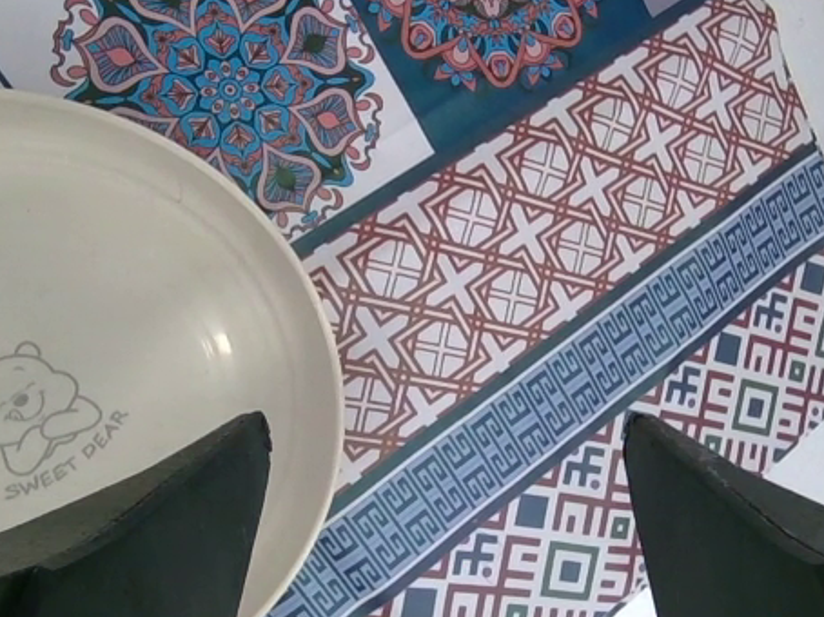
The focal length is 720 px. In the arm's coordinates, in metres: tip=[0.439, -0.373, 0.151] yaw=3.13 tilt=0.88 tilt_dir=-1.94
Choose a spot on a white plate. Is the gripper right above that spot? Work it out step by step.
White plate: pixel (82, 298)
Spot straight below the gripper: (335, 377)
Error right in the image: about -0.078 m
Error up in the image: about 0.027 m
Image right, in the arm's axes = (cos(yaw), sin(yaw)) = (cos(3.13), sin(3.13)) = (-1.000, 0.012)
Image up, in the arm's axes = (-sin(yaw), cos(yaw)) = (-0.012, -1.000)
Move = error right * image right + error up * image up = -0.078 * (-1.000, 0.012) + 0.027 * (-0.012, -1.000) = (0.078, -0.028) m
Target = tip + move = (0.439, -0.373) + (0.078, -0.028) = (0.517, -0.401) m
Length of the move = sqrt(0.078^2 + (-0.028)^2) = 0.083 m
Lined up (within 0.02 m)? 0.083 >= 0.02, so no
